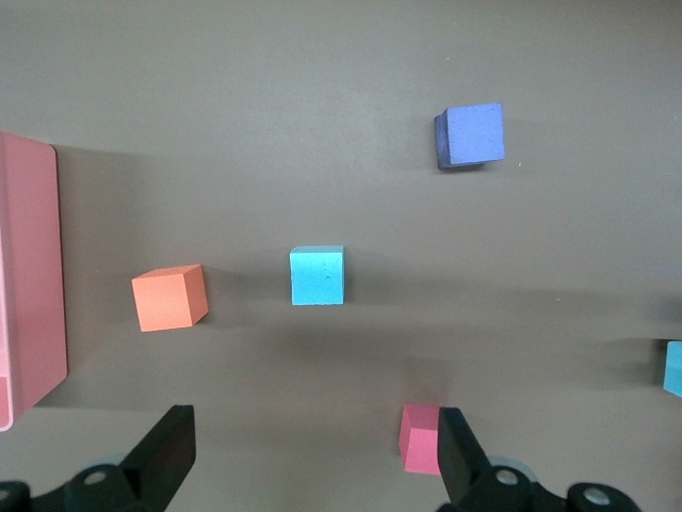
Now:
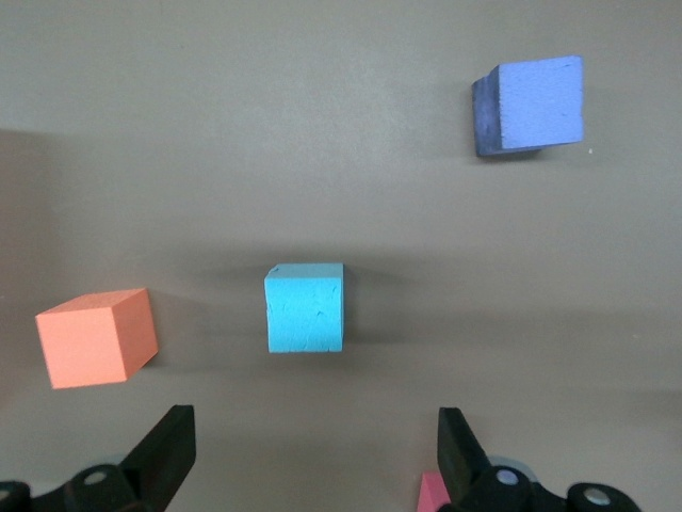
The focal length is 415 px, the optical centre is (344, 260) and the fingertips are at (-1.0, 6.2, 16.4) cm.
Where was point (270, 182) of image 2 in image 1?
[291, 188]
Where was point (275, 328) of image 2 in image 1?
[297, 287]
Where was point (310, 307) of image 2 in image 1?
[321, 273]
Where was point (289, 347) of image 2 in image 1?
[306, 301]
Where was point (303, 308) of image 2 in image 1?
[316, 274]
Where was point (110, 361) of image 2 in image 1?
[181, 312]
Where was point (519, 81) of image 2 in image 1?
[461, 119]
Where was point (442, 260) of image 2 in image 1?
[416, 243]
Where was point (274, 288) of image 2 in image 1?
[296, 259]
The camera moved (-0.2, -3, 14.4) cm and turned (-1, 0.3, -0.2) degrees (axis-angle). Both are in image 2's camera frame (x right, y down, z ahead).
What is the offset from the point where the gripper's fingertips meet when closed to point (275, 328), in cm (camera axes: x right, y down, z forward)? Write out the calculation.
Same point in image 1: (297, 287)
Lens distortion: small
With the camera's turn undone = (297, 287) rotated by (1, -0.3, 0.2) degrees = (295, 280)
Parallax in y = 280 - 328 = -48 px
Pixels from centre = 280 - 260 = 20 px
Depth = (focal length × move down - pixels from centre × move ahead) / parallax = (415 × (-3) - 20 × 14.4) / (-48) = (-1245 - 288) / (-48) = -1533 / (-48) = 31.9 cm
Right of the camera = (x - centre x) × depth / focal length = (275 - 344) × 31.9 / 415 = -5.3 cm
Down from the camera = (y - centre y) × depth / focal length = (328 - 260) × 31.9 / 415 = 5.2 cm
Offset = (right, down, depth) - fingertips = (-5.3, 5.2, 31.9) - (-1.0, 6.2, 16.4) = (-4.3, -1.0, 15.5) cm
If I closed now, would that point be between the fingertips? no
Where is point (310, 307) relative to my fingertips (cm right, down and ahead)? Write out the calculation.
Same point in image 1: (321, 273)
Lens distortion: small
With the camera's turn undone = (321, 273) rotated by (1, -0.3, 0.2) degrees = (319, 266)
Parallax in y = 266 - 307 = -41 px
Pixels from centre = 266 - 260 = 6 px
Depth = (focal length × move down - pixels from centre × move ahead) / parallax = (415 × (-3) - 6 × 14.4) / (-41) = (-1245 - 86.4) / (-41) = -1331.4 / (-41) = 32.5 cm
Right of the camera = (x - centre x) × depth / focal length = (310 - 344) × 32.5 / 415 = -2.7 cm
Down from the camera = (y - centre y) × depth / focal length = (307 - 260) × 32.5 / 415 = 3.7 cm
Offset = (right, down, depth) - fingertips = (-2.7, 3.7, 32.5) - (-1.0, 6.2, 16.4) = (-1.7, -2.5, 16.1) cm
If I closed now, would that point be between the fingertips? no
